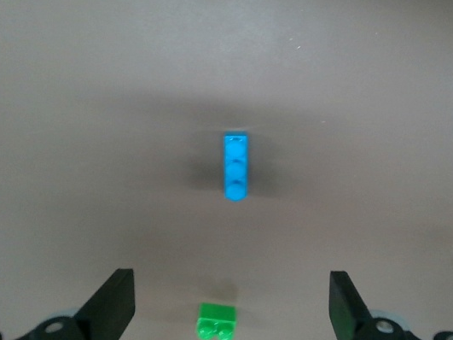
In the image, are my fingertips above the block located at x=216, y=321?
yes
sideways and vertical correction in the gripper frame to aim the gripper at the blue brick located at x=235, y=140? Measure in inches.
left 0.6 inches; up 2.1 inches
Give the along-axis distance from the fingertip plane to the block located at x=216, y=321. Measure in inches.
14.2 inches
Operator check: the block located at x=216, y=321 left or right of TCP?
left
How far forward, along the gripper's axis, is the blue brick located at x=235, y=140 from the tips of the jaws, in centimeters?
30.4 centimeters
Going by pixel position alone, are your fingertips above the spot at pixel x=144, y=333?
yes
